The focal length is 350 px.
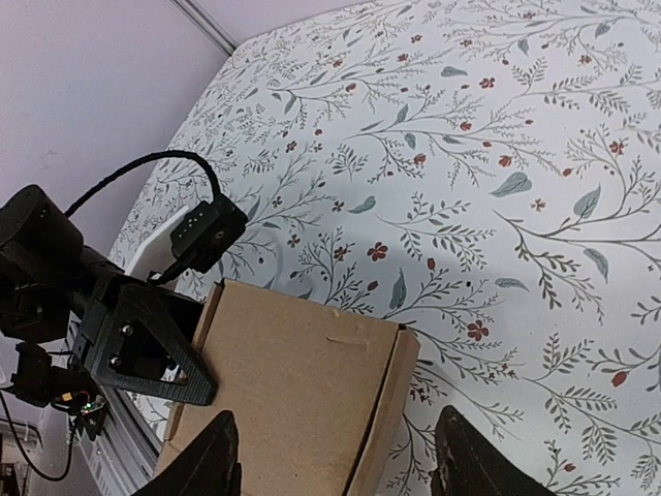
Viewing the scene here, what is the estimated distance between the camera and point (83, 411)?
0.399 metres

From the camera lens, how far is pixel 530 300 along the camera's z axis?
205 millimetres

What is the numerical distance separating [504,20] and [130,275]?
0.455m

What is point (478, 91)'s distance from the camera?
29.9cm

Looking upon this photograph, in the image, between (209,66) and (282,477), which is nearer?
(282,477)

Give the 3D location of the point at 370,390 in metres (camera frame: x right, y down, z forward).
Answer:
(0.017, 0.063, 0.144)

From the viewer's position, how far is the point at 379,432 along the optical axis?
13.7 centimetres

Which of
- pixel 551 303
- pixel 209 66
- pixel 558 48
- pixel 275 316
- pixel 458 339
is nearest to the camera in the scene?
pixel 275 316

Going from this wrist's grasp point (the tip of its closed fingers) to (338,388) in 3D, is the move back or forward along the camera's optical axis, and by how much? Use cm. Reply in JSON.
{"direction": "forward", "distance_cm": 5.6}

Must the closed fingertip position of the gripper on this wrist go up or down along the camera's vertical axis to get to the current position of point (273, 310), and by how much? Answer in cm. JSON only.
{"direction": "up", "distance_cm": 2.0}

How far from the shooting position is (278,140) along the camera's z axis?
437 mm

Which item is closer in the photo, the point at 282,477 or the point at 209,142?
the point at 282,477

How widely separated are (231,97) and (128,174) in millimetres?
278

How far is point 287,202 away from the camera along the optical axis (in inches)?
14.64

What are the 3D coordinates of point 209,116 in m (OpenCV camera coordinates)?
(-0.231, -0.244, 0.607)

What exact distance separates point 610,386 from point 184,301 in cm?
28.7

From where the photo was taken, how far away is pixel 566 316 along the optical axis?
187 mm

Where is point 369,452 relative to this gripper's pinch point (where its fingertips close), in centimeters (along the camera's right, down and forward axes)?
(1.5, 3.6, 4.1)

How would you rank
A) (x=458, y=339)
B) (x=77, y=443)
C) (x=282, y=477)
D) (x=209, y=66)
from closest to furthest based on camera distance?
1. (x=282, y=477)
2. (x=458, y=339)
3. (x=77, y=443)
4. (x=209, y=66)

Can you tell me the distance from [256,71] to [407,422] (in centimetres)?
60.5

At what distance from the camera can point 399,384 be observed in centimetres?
14.7

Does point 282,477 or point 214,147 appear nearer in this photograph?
point 282,477

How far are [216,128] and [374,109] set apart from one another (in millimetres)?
319

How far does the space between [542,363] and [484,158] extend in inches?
6.58

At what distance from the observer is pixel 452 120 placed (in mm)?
302

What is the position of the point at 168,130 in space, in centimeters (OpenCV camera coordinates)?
(-36.5, -25.8, 70.3)

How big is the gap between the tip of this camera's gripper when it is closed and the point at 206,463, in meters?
0.040
